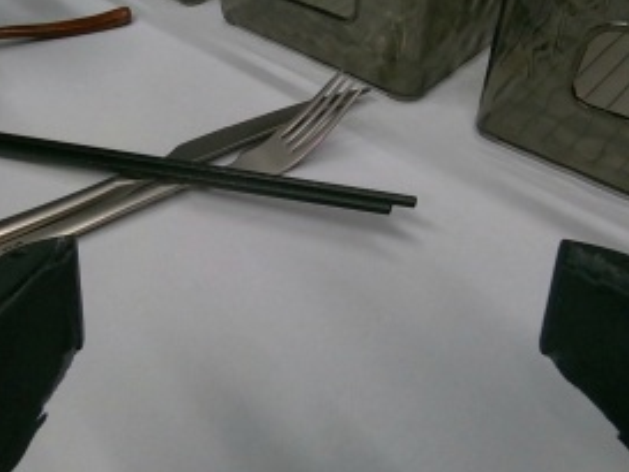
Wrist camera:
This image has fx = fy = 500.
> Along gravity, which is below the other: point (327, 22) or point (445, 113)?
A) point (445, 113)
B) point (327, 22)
A
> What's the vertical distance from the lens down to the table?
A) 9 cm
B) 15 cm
B
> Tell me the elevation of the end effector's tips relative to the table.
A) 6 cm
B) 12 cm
A
